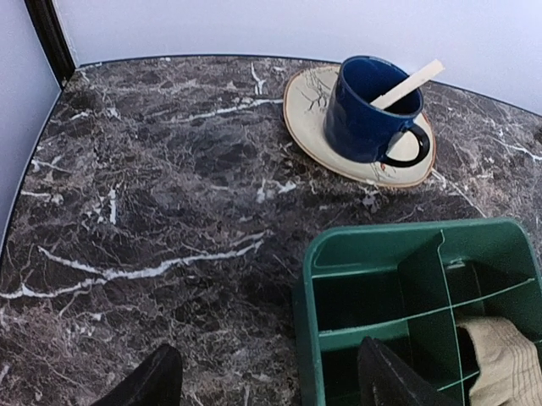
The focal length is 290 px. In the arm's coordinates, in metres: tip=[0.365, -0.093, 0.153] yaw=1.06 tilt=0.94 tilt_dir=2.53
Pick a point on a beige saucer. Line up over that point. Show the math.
Beige saucer: pixel (309, 88)
Spot straight below the gripper: (245, 356)
Gap right in the picture ≈ 0.075 m
Gap up in the picture ≈ 0.300 m
Picture right, in the arm's axes = (cos(yaw), sin(yaw)) = (cos(1.06), sin(1.06)) = (0.489, 0.872)
Picture up, in the arm's axes = (-sin(yaw), cos(yaw)) = (-0.872, 0.489)
Move = gap right × picture right + gap up × picture up = 0.075 × (0.489, 0.872) + 0.300 × (-0.872, 0.489) = (-0.225, 0.212) m
Goal = tip + move = (0.365, -0.093) + (-0.225, 0.212) = (0.140, 0.119) m
Distance to move = √((-0.225)² + 0.212²) = 0.309 m
Lined up to begin with (within 0.02 m)? 0.309 ≥ 0.02, so no
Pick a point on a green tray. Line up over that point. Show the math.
Green tray: pixel (394, 283)
Spot straight below the gripper: (245, 356)
Gap right in the picture ≈ 0.141 m
Gap up in the picture ≈ 0.058 m
Picture right, in the arm's axes = (cos(yaw), sin(yaw)) = (cos(1.06), sin(1.06)) = (0.489, 0.872)
Picture up, in the arm's axes = (-sin(yaw), cos(yaw)) = (-0.872, 0.489)
Move = gap right × picture right + gap up × picture up = 0.141 × (0.489, 0.872) + 0.058 × (-0.872, 0.489) = (0.018, 0.151) m
Goal = tip + move = (0.365, -0.093) + (0.018, 0.151) = (0.383, 0.058) m
Distance to move = √(0.018² + 0.151²) = 0.152 m
Lined up to begin with (within 0.02 m)? 0.152 ≥ 0.02, so no
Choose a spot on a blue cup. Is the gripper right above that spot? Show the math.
Blue cup: pixel (360, 130)
Spot straight below the gripper: (245, 356)
Gap right in the picture ≈ 0.101 m
Gap up in the picture ≈ 0.186 m
Picture right, in the arm's axes = (cos(yaw), sin(yaw)) = (cos(1.06), sin(1.06)) = (0.489, 0.872)
Picture up, in the arm's axes = (-sin(yaw), cos(yaw)) = (-0.872, 0.489)
Move = gap right × picture right + gap up × picture up = 0.101 × (0.489, 0.872) + 0.186 × (-0.872, 0.489) = (-0.113, 0.179) m
Goal = tip + move = (0.365, -0.093) + (-0.113, 0.179) = (0.252, 0.086) m
Distance to move = √((-0.113)² + 0.179²) = 0.212 m
Lined up (within 0.02 m)? 0.212 ≥ 0.02, so no
